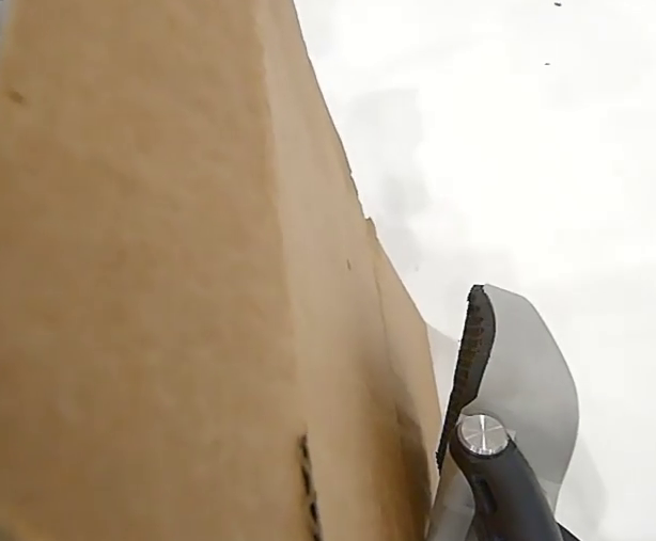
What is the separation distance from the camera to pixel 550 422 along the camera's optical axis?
0.090 meters

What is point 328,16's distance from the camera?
0.294 meters

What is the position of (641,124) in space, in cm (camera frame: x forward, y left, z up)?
(19.6, -12.4, 5.9)

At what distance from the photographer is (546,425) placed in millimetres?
90

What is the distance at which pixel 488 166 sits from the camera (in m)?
0.216

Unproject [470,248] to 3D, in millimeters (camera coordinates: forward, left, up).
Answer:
(204, -55, 8)

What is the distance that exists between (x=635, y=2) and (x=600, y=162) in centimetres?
8.6

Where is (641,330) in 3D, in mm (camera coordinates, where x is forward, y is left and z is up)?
(166, -107, -21)

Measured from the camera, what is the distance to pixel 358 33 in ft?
0.916

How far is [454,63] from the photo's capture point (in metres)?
0.246

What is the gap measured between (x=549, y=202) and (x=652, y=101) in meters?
0.061

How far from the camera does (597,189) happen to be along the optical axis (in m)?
0.193

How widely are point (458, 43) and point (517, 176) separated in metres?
0.083

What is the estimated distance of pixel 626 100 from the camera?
0.203 meters

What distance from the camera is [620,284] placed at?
17.5 centimetres

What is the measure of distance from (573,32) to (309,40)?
0.452ft
